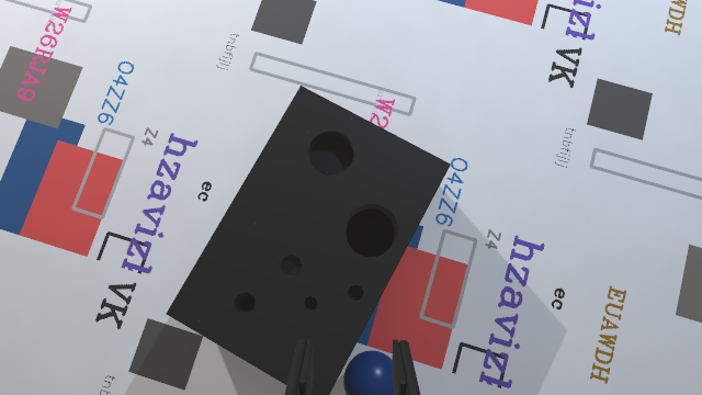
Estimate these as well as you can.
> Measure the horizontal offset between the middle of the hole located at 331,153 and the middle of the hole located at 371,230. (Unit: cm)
5.8
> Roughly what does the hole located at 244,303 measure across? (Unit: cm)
1.3
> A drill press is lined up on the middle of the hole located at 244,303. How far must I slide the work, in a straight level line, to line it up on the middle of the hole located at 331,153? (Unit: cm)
11.1
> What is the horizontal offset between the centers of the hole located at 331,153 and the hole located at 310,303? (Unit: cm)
9.8
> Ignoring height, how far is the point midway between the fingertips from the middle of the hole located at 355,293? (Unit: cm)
0.6
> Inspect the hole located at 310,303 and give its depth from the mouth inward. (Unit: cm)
0.7
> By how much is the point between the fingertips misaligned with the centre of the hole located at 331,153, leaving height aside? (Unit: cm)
9.7
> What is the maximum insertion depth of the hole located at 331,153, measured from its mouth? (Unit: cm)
1.1
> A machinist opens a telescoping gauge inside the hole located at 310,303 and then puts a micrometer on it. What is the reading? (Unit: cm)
0.9
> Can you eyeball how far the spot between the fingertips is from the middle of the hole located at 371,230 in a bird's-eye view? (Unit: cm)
4.6
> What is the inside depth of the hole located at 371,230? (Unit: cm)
2.8
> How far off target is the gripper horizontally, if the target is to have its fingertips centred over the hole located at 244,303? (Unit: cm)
6.9
